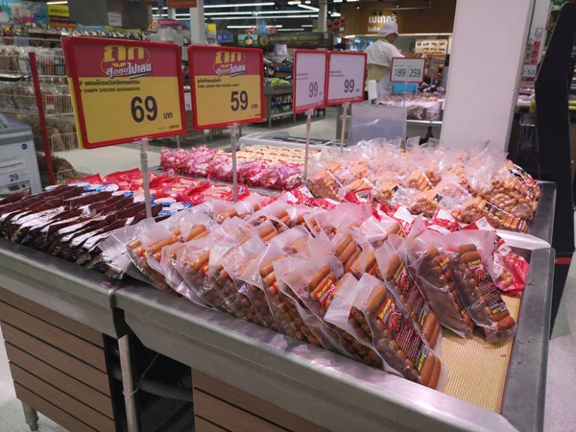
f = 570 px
Query: depth of the packaged snack sausage seen at x=395, y=334
In feet, please. Roughly is fine. Digits only.
Result: 4
Query: depth of the hanging store sign seen at x=125, y=89
In feet, please. Roughly is fine. Digits only.
Result: 4
Query: depth of the meatball package seen at x=438, y=279
In feet, please. Roughly is fine. Digits only.
Result: 4
Query: depth of pixel x=239, y=291
In feet, please. Roughly is fine. Digits only.
Result: 4
Query: depth of pixel x=129, y=69
In feet, please. Roughly is fine. Digits only.
Result: 4
Query: depth of pixel x=491, y=309
In feet, please. Roughly is fine. Digits only.
Result: 4
